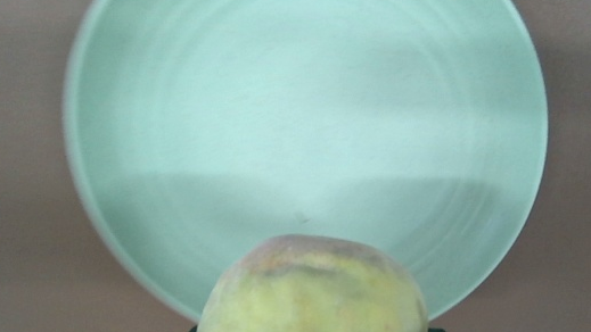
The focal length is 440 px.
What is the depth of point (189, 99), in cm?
22.2
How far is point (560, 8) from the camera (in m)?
0.213
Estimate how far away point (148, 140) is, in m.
0.226
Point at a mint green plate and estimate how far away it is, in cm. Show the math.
Position in the image: (305, 72)
Opposite edges: (65, 116), (546, 111)
Size in the image = √((546 - 65)² + (116 - 111)²) = 481 px
Real size ≈ 22.5 cm
Distance from the camera = focal length × real size / size in the image = 440 × 22.5 / 481 = 20.6 cm
